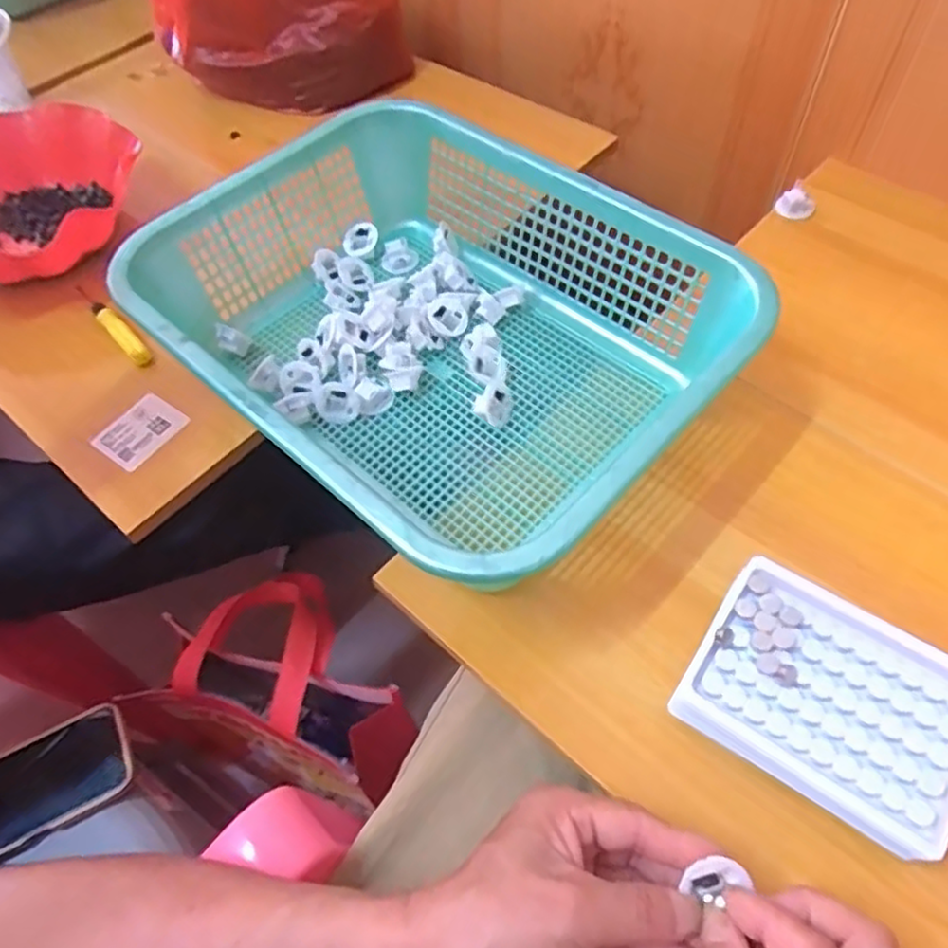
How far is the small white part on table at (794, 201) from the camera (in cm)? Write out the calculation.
Opposite edges: (774, 213), (804, 189)
Actual span parallel to the image plane ≈ 3.5 cm
Apparent span = sqrt((804 - 774)^2 + (213 - 189)^2) = 38 px
Focal length ≈ 680 px
Distance from the camera = focal length * actual span / apparent span = 680 * 3.5 / 38 = 62.6 cm
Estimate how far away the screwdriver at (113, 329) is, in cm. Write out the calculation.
Opposite edges: (78, 286), (150, 364)
Actual span parallel to the image plane ≈ 9.0 cm
Apparent span = sqrt((150 - 78)^2 + (364 - 286)^2) = 106 px
Distance from the camera = focal length * actual span / apparent span = 680 * 9.0 / 106 = 57.7 cm
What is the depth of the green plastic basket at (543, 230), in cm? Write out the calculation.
Opposite edges: (221, 179), (603, 515)
Actual span parallel to the image plane ≈ 36.5 cm
Apparent span = sqrt((603 - 221)^2 + (515 - 179)^2) = 509 px
Distance from the camera = focal length * actual span / apparent span = 680 * 36.5 / 509 = 48.8 cm
